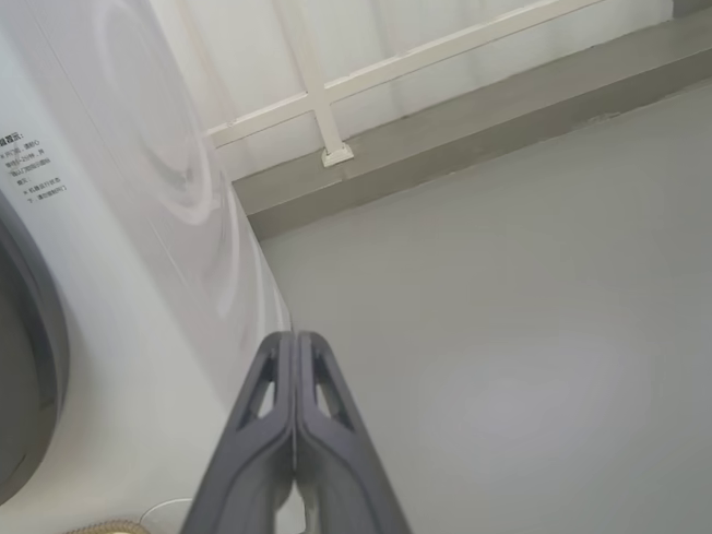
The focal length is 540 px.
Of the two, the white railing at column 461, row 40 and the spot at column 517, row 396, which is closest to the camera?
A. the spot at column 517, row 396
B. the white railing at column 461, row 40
A.
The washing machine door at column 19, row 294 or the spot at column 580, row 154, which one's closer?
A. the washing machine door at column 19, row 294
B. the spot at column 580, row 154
A.
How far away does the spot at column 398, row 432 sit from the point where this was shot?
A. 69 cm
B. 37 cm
A.
